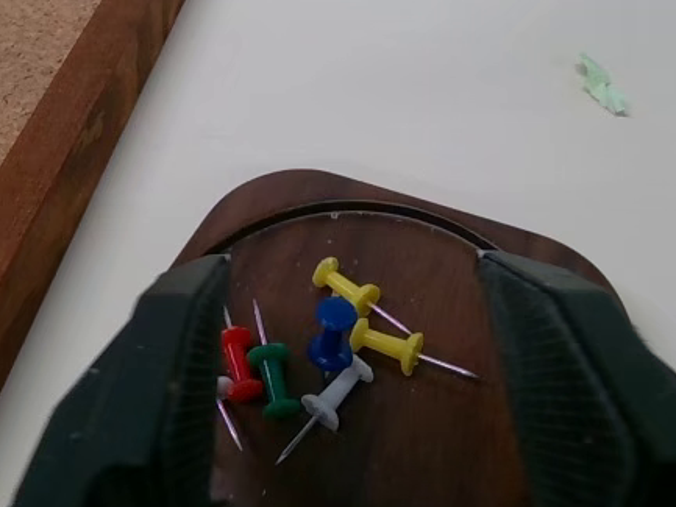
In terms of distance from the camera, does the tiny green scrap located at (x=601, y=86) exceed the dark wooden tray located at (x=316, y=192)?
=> Yes
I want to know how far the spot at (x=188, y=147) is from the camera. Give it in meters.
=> 0.173 meters
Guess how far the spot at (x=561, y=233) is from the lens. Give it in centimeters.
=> 15.1 centimeters
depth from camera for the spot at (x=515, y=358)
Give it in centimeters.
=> 9.4 centimeters
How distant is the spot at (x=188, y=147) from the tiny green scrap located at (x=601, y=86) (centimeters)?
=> 12.0 centimeters
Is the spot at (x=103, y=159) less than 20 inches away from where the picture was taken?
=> Yes
